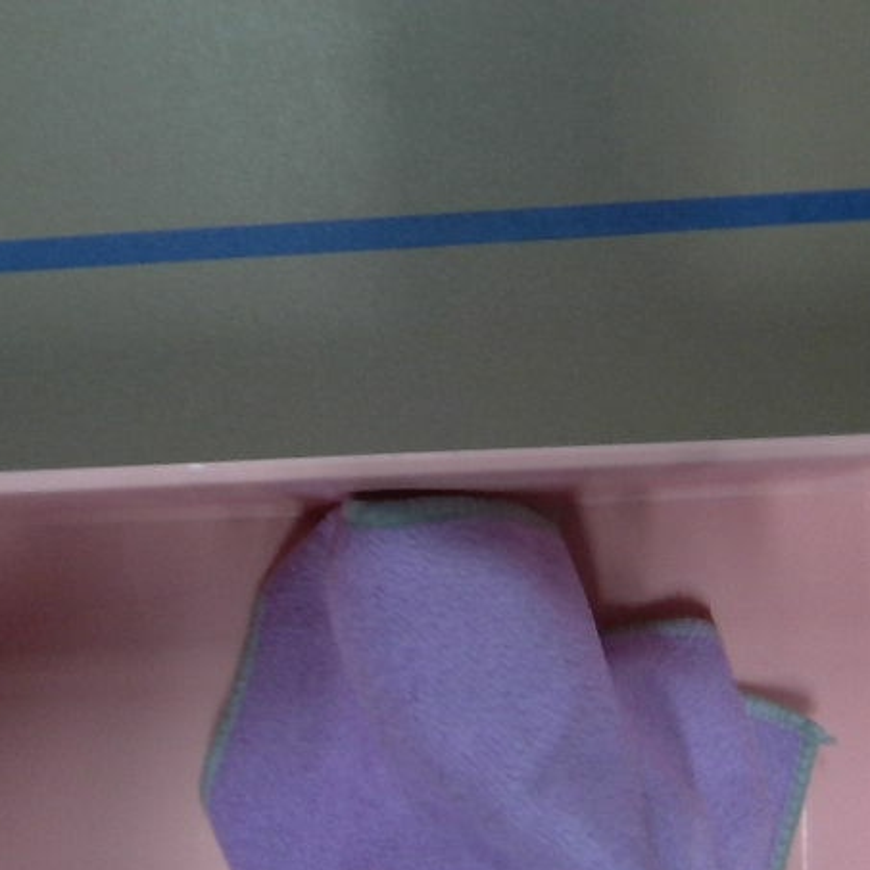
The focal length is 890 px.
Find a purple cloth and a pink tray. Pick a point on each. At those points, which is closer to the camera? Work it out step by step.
Purple cloth: pixel (440, 749), depth ≈ 19.6 cm
Pink tray: pixel (12, 644), depth ≈ 26.9 cm
Comparison: 19.6 < 26.9
Closer to the camera: purple cloth
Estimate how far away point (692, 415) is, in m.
0.28
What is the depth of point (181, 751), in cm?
27.0
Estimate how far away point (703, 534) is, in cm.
27.1
